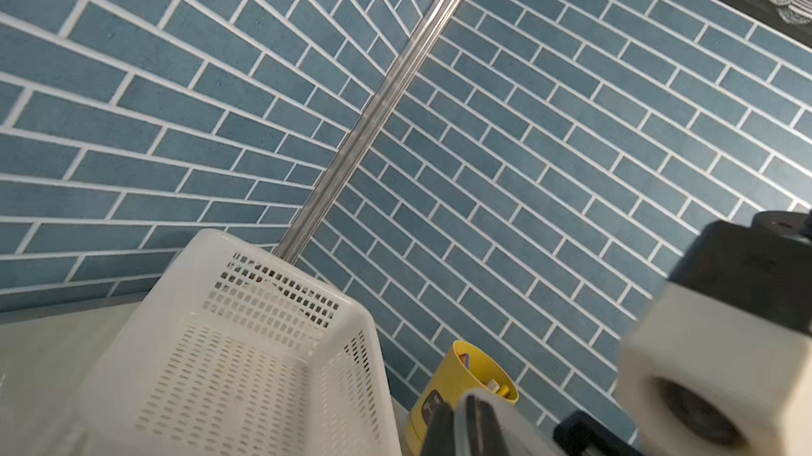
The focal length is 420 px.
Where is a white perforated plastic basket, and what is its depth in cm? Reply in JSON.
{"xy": [239, 414], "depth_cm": 46.2}
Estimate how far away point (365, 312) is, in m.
0.630
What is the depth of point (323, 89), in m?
0.655
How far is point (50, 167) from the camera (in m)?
0.380
